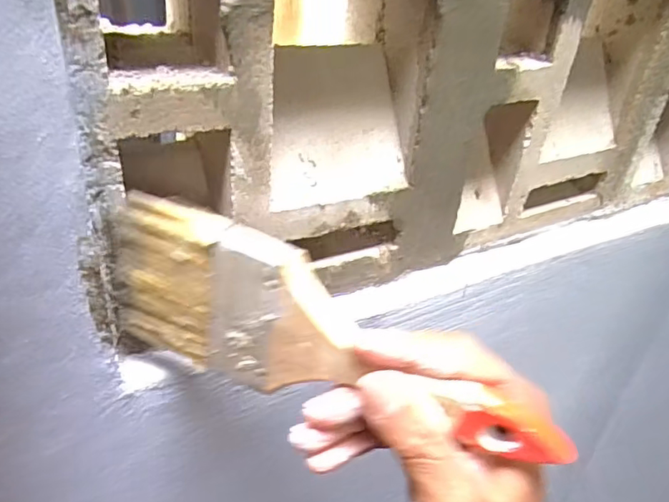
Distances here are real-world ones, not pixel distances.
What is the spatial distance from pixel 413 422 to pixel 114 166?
0.538 ft

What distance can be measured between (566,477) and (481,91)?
648 mm

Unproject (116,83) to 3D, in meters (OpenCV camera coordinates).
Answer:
(-0.086, -0.066, 0.229)

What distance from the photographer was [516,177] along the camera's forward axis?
37.7 cm

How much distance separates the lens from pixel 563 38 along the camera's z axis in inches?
12.92

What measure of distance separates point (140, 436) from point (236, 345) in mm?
97

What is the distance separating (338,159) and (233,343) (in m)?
0.122

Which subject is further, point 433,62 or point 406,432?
point 433,62

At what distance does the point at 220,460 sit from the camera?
1.118ft

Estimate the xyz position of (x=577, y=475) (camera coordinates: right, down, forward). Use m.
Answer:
(0.340, 0.314, 0.747)

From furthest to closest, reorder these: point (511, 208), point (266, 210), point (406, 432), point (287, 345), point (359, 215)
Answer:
point (511, 208) → point (359, 215) → point (266, 210) → point (287, 345) → point (406, 432)

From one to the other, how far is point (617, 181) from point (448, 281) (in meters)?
0.179

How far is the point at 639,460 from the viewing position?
2.258ft

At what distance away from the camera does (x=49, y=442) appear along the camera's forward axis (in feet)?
0.905

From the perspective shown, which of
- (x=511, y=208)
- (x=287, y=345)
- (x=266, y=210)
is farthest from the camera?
(x=511, y=208)

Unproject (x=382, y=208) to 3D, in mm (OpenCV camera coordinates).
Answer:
(29, -24, 329)

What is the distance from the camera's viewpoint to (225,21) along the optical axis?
0.235 meters

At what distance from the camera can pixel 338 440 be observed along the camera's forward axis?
0.237m

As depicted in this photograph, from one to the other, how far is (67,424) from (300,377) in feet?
0.406

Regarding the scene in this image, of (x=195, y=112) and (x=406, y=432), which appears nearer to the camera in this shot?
(x=406, y=432)

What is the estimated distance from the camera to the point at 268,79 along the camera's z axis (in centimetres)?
25.6

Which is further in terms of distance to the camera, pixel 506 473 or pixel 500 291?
pixel 500 291

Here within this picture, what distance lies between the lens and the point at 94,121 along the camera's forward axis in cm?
23.1
